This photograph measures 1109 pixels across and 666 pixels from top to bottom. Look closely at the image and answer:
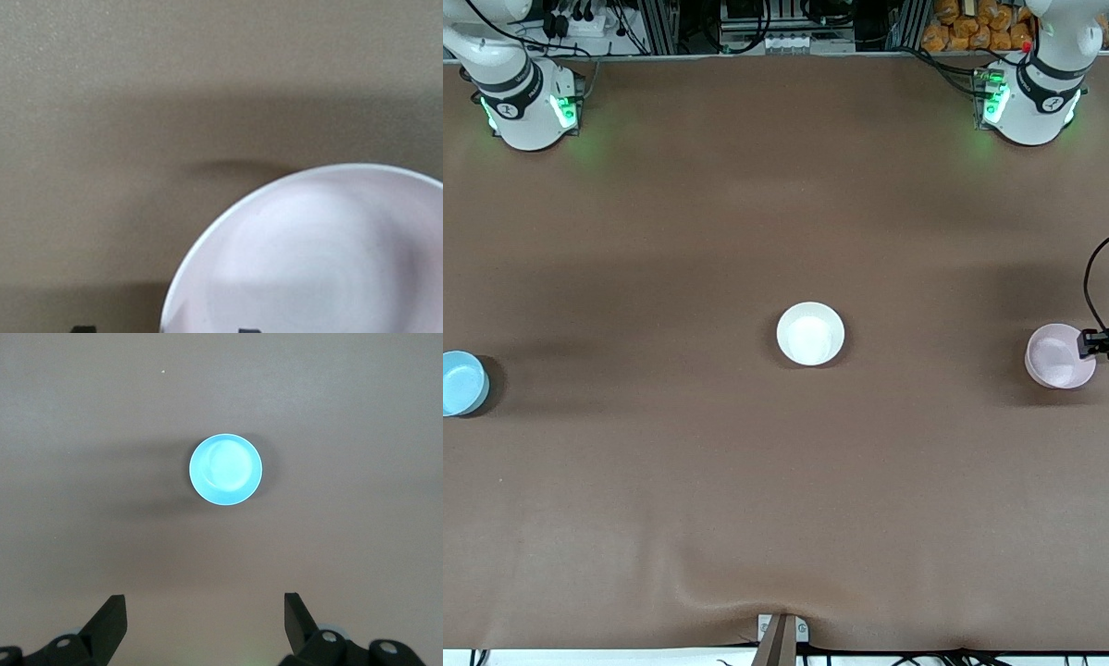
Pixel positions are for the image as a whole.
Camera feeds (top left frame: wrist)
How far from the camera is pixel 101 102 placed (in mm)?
186

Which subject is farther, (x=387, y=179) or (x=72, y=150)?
(x=72, y=150)

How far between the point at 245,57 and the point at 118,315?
11.2cm

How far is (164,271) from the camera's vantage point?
0.198 m

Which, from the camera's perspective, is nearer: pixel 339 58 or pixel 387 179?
pixel 387 179

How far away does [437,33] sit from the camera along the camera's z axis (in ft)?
0.631

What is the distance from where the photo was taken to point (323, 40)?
0.621 ft

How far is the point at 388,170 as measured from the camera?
6.13 inches

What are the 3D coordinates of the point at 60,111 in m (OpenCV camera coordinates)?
(-0.059, -0.020, 0.185)

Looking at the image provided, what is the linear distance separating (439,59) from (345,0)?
0.138ft

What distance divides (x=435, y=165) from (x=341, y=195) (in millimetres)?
40

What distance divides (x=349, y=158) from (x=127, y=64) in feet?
0.298

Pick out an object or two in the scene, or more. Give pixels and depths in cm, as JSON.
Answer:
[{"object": "pink bowl", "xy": [350, 311], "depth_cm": 20.3}]

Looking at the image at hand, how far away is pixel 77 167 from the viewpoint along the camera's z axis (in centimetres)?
18.8

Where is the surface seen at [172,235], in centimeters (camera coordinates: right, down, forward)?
(-1.9, 2.7, 19.5)

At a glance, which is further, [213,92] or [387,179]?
[213,92]

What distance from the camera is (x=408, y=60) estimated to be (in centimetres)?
19.3

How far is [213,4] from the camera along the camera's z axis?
0.184m
